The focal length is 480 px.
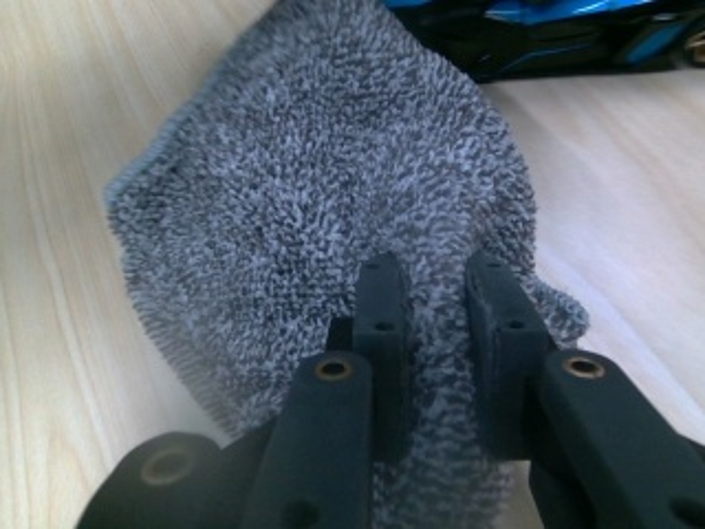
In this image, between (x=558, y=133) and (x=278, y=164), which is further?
(x=558, y=133)

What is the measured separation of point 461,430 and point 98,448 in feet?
0.407

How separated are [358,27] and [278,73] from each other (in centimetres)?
2.6

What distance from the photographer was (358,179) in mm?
112

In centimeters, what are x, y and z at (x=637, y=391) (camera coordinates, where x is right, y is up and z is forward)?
(3.8, -1.7, 6.0)

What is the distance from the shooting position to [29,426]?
0.535ft

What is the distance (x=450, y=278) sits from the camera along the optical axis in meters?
0.091

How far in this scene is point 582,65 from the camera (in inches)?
5.79

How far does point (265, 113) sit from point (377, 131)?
0.032 meters

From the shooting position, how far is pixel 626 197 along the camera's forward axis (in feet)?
0.432

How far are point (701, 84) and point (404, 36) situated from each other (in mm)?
92

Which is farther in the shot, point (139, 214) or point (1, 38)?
point (1, 38)

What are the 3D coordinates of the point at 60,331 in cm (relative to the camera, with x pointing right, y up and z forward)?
(-10.2, -2.4, 17.5)

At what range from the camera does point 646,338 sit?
0.381 feet

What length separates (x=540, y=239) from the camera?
13.5 cm

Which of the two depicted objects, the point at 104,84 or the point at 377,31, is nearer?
the point at 377,31

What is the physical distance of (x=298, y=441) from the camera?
0.056 metres
